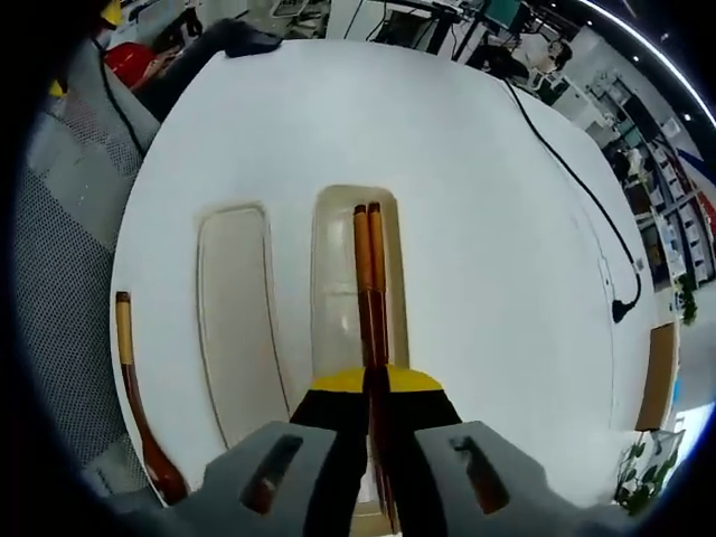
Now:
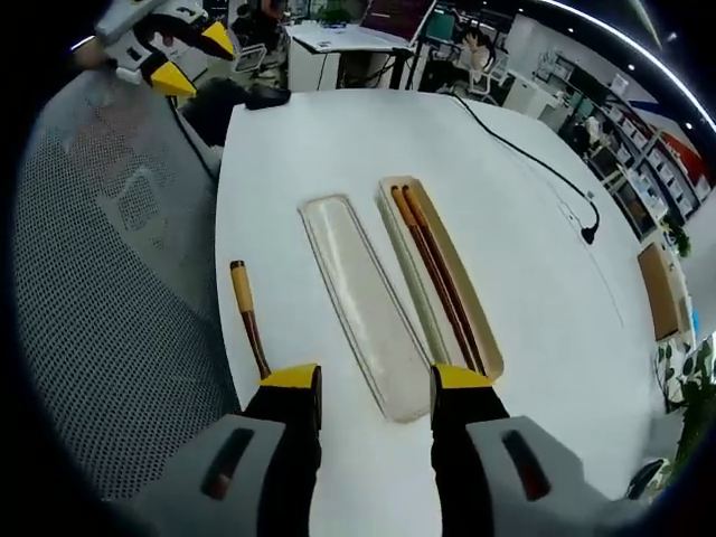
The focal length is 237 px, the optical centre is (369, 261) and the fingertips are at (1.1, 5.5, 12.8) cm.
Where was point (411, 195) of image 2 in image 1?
[377, 222]
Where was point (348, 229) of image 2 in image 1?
[251, 261]
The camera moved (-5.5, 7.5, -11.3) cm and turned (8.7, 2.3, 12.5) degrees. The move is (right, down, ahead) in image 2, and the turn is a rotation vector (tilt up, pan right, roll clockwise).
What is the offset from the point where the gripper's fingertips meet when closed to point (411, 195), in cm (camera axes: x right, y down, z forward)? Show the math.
Same point in image 1: (377, 222)
Lens distortion: small
Without the rotation = (377, 222) rotated by (-8.7, -2.3, -12.5) degrees = (363, 258)
Parallax in y = 258 - 195 = 63 px
Pixels from centre = 258 - 261 = -3 px
Depth = (focal length * move down - pixels from centre * move ahead) / parallax = (237 * 7.5 - (-3) * (-11.3)) / 63 = (1777.5 - 33.9) / 63 = 1743.6 / 63 = 27.7 cm
Right of the camera ≈ 5.0 cm
Down from the camera ≈ -8.1 cm
Offset = (right, down, depth) - fingertips = (5.0, -8.1, 27.7) - (1.1, 5.5, 12.8) = (3.9, -13.6, 14.9) cm
If I closed now, would that point be between the fingertips? no
